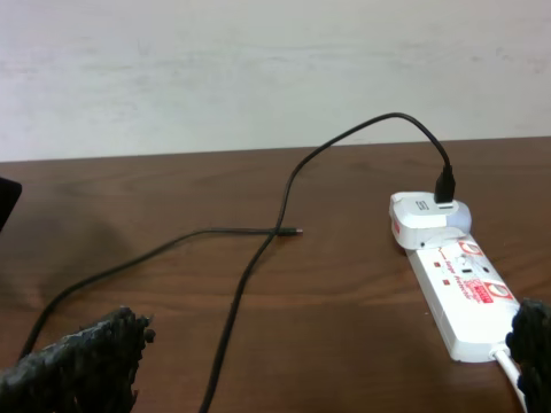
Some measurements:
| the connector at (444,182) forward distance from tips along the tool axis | 25.0 centimeters |
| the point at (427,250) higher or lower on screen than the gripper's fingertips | higher |
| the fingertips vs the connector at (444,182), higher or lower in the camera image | lower |
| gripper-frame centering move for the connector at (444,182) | 11.5 centimeters right, 5.3 centimeters down |
